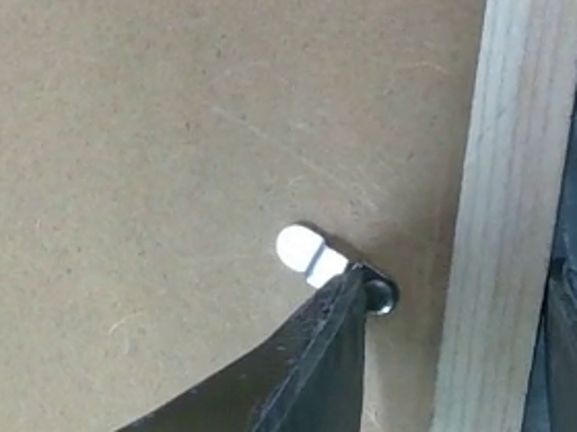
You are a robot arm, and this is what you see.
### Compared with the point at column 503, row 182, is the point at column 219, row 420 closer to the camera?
Yes.

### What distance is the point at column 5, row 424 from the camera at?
18.7 cm.

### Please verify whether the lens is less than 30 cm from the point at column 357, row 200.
Yes.

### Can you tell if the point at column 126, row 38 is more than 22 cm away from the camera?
No.

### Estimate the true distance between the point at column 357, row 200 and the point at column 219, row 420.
7.5 cm.

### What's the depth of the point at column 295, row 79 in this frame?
15.5 cm.

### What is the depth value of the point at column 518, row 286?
14.3 cm.

